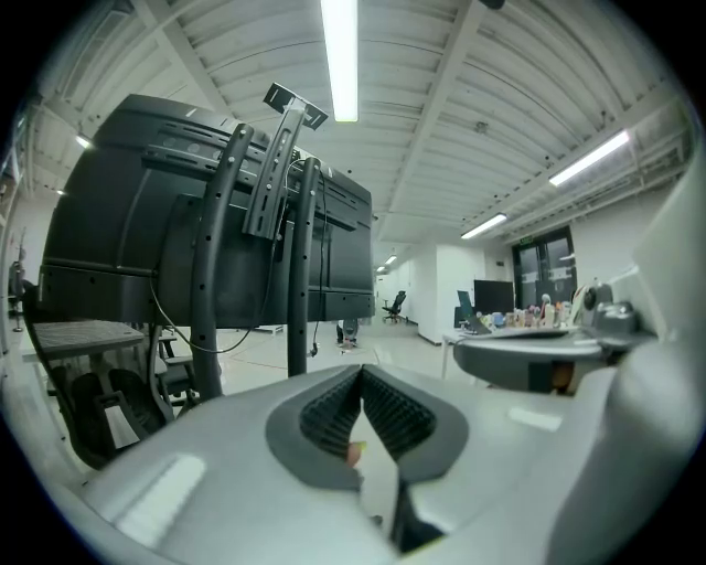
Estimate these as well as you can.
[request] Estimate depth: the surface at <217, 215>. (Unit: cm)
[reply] 25.6 cm
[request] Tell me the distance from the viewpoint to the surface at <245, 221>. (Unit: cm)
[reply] 33.4 cm
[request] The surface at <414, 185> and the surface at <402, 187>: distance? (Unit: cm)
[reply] 32.7 cm
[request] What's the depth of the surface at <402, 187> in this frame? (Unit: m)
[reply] 2.223 m
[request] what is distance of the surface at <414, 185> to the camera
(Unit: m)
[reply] 2.378 m
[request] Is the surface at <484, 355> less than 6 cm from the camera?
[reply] no
